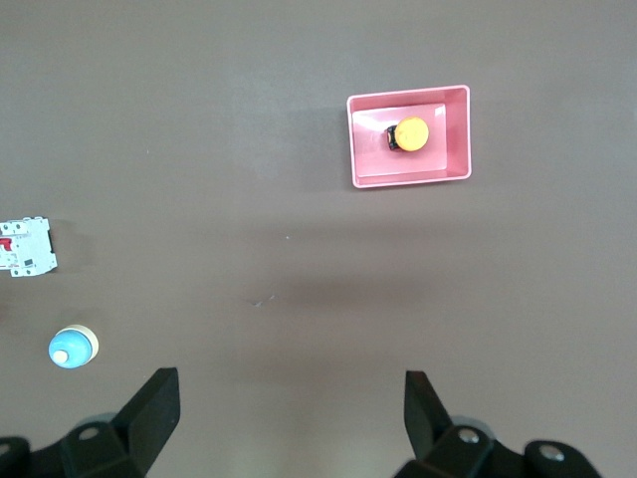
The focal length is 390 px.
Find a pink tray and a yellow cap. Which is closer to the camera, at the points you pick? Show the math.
Pink tray: at (443, 159), depth ≈ 53.1 cm
Yellow cap: at (412, 129), depth ≈ 44.6 cm
Depths: 44.6 < 53.1
Closer: yellow cap
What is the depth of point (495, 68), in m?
0.508
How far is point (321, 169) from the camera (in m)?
0.538
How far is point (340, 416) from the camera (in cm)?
60.6
